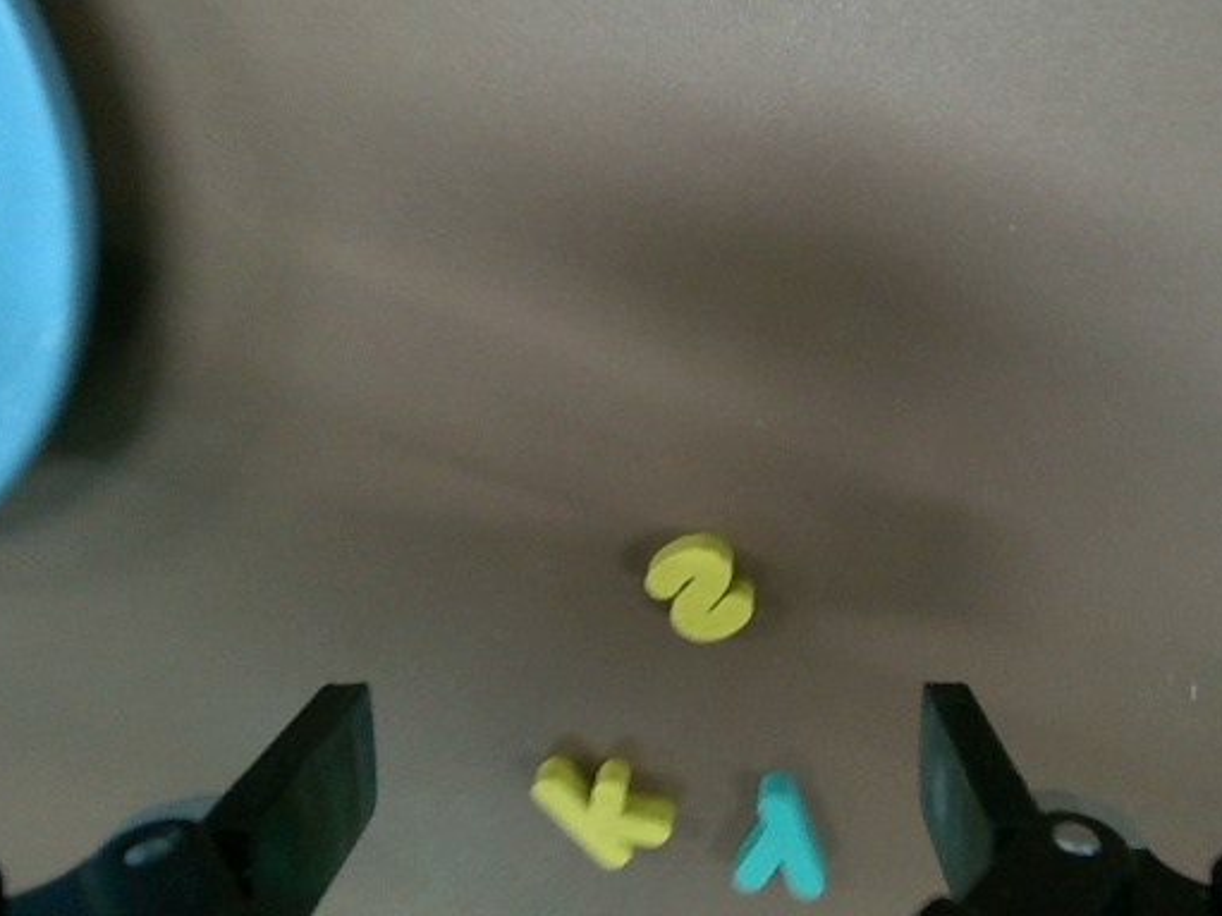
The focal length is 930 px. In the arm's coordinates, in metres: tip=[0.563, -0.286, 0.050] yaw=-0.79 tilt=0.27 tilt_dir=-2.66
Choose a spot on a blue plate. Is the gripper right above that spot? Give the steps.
Blue plate: pixel (13, 173)
Spot straight below the gripper: (682, 541)
Gap right in the image: about -0.135 m
Gap up in the image: about 0.087 m
Image right, in the arm's axes = (cos(yaw), sin(yaw)) = (cos(-0.79), sin(-0.79)) = (0.704, -0.710)
Image up, in the arm's axes = (-sin(yaw), cos(yaw)) = (0.710, 0.704)
Move = gap right * image right + gap up * image up = -0.135 * (0.704, -0.710) + 0.087 * (0.710, 0.704) = (-0.033, 0.157) m
New position = tip + move = (0.563, -0.286) + (-0.033, 0.157) = (0.530, -0.129) m
Distance to move = sqrt((-0.033)^2 + 0.157^2) = 0.160 m
Lined up (within 0.02 m)? 0.160 >= 0.02, so no
